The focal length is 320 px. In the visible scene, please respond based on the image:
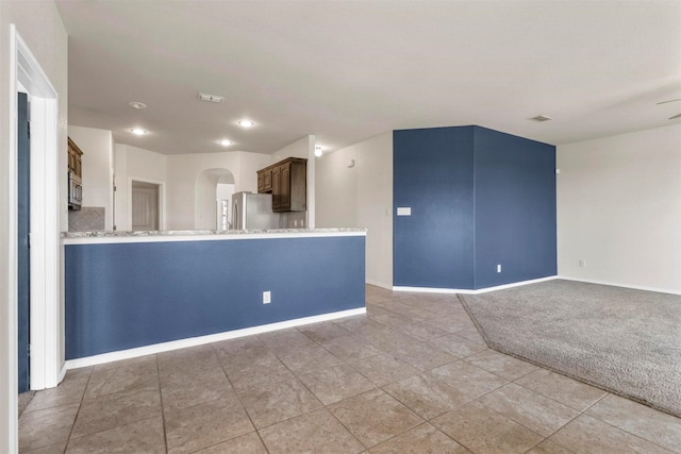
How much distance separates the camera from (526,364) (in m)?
2.46

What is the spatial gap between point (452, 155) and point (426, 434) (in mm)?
4043

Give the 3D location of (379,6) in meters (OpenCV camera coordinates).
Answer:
(0.26, -1.45, 2.11)

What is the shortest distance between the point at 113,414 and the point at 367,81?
3.29m

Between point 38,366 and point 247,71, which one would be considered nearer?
point 38,366

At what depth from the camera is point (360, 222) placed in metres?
5.74

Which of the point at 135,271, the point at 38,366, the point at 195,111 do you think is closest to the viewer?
the point at 38,366

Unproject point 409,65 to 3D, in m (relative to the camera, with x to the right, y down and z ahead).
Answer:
(0.62, -1.46, 2.89)

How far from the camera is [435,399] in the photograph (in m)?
1.96

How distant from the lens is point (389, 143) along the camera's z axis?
5.13m

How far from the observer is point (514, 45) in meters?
2.55

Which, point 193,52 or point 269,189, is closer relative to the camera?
point 193,52

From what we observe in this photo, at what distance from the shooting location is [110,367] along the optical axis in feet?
7.84

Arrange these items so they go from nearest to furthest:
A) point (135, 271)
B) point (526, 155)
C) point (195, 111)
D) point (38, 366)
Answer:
point (38, 366) → point (135, 271) → point (195, 111) → point (526, 155)

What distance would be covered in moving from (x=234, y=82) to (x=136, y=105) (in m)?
1.51

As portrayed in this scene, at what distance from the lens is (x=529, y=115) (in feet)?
14.1

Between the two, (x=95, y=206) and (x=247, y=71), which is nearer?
(x=247, y=71)

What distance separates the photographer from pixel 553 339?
2959mm

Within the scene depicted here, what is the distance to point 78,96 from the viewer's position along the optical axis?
11.8 feet

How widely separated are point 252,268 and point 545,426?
2.49 meters

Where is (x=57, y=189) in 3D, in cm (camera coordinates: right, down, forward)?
(-182, -24, 207)

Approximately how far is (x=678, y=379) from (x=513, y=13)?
2.76 m

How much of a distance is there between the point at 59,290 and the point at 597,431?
3327mm
